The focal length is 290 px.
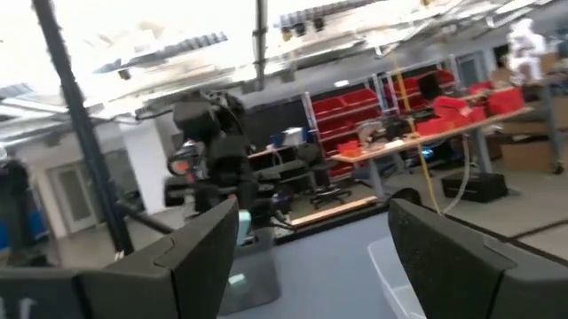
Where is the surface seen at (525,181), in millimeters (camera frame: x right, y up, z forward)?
(2417, -200, 2852)

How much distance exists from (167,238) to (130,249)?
2.569 feet

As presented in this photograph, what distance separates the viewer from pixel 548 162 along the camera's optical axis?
2.84m

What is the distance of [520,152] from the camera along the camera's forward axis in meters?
3.02

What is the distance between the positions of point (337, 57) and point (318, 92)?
0.64 meters

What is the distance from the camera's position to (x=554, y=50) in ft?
8.59

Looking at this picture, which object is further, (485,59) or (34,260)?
(485,59)

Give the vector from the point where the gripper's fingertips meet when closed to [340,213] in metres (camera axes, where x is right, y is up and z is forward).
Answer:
(0.150, -0.136, 0.729)

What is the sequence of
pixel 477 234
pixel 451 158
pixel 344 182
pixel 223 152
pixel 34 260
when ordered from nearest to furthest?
1. pixel 477 234
2. pixel 223 152
3. pixel 34 260
4. pixel 451 158
5. pixel 344 182

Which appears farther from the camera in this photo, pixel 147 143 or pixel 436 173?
pixel 147 143

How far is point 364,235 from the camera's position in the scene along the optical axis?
2.263 feet

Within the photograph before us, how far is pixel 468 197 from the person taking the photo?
2799 millimetres

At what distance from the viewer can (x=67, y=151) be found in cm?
418.5

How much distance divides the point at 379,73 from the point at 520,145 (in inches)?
86.37

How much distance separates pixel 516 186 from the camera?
277.5 centimetres

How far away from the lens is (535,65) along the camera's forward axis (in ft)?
8.65

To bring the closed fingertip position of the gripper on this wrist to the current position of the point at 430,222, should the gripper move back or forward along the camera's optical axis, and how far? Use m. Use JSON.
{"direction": "back", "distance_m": 0.026}

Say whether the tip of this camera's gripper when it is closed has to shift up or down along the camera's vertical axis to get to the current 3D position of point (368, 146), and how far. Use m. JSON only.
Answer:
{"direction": "up", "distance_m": 0.155}

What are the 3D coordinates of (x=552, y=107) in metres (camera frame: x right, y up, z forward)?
(2.528, 0.508, 2.688)

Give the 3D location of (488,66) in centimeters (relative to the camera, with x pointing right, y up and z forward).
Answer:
(305.1, 141.9, 426.3)

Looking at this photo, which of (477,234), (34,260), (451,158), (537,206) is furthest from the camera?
(451,158)

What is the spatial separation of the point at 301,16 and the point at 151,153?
305.8cm

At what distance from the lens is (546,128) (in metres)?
2.76

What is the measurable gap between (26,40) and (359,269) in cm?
408.8

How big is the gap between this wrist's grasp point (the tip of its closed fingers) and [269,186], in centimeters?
38.4

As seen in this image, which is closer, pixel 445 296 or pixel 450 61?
pixel 445 296

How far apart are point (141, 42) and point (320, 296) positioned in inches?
157.63
